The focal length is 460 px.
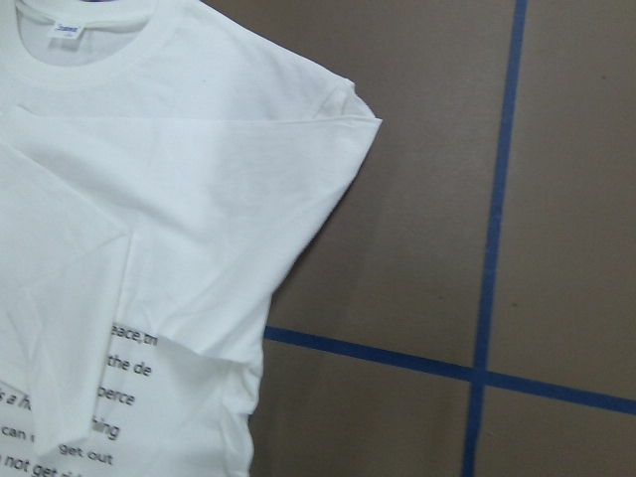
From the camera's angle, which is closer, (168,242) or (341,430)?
(341,430)

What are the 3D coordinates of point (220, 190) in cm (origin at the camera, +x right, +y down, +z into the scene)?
(-8.3, -3.9, 38.3)

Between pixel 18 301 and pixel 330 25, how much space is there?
355 millimetres

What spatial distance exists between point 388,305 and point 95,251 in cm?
23.8

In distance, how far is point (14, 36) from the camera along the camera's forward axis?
0.441m

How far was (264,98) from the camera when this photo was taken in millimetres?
405

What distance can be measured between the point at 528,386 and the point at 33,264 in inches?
15.53

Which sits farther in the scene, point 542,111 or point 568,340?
point 542,111

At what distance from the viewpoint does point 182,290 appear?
360mm

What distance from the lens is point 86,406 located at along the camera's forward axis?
33.5 cm

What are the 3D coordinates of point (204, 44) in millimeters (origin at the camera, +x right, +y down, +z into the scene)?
(-106, -178, 424)

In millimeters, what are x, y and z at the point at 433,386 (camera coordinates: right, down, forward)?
(83, 109, 334)

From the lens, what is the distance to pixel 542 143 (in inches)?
14.88

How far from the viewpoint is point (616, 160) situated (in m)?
0.370

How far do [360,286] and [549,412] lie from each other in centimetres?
16.0

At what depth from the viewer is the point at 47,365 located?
1.138 ft

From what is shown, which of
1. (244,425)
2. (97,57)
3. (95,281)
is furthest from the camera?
(97,57)

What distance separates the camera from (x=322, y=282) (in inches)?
14.12

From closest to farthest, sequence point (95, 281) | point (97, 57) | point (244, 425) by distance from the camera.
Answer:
point (244, 425) → point (95, 281) → point (97, 57)

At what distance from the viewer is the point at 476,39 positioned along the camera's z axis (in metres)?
0.408

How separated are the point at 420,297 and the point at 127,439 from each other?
9.44 inches

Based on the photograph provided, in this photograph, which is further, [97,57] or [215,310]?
[97,57]

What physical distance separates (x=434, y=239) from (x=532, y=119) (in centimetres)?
13.5
